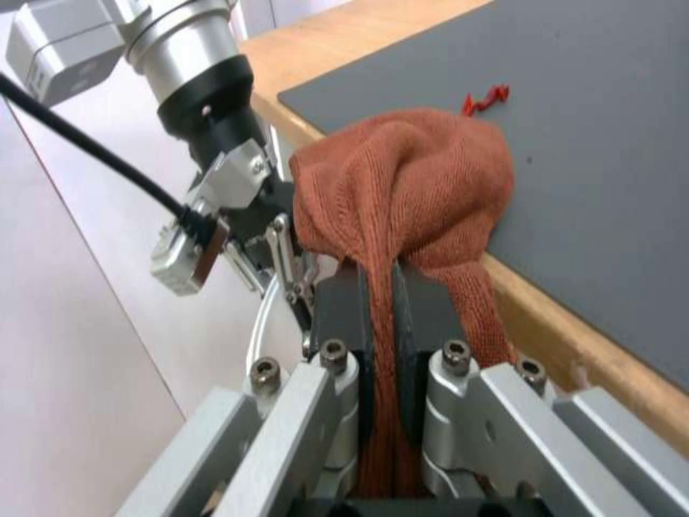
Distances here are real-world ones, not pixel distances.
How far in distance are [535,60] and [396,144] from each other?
0.866 ft

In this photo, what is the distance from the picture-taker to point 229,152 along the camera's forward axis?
23.4 centimetres

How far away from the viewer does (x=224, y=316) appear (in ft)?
3.086

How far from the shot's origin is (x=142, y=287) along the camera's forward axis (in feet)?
2.687

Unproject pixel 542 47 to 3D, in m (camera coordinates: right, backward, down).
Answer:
(0.199, -0.349, -0.162)

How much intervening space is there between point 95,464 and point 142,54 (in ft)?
3.067

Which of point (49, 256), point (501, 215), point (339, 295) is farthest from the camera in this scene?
point (49, 256)

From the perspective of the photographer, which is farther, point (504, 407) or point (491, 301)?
point (491, 301)

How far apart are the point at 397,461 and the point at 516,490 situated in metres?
0.039

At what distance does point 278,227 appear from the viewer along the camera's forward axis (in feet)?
0.785

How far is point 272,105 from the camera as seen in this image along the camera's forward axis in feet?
1.264

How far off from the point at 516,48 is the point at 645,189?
22.4cm

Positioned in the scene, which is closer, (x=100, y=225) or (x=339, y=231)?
(x=339, y=231)

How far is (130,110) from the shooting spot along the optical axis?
67.9cm

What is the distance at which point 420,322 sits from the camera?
0.094 meters

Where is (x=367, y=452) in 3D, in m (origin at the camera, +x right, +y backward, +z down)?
(0.006, -0.098, 0.040)

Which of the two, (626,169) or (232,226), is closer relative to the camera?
(626,169)

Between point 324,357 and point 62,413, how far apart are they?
0.968 metres

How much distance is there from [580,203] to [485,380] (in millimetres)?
153

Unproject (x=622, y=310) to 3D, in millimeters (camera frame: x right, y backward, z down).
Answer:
(110, -137, 15)

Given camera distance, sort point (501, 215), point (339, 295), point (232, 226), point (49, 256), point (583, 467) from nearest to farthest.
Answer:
point (583, 467) < point (339, 295) < point (501, 215) < point (232, 226) < point (49, 256)

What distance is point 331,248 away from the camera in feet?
0.461

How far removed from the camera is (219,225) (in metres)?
0.224
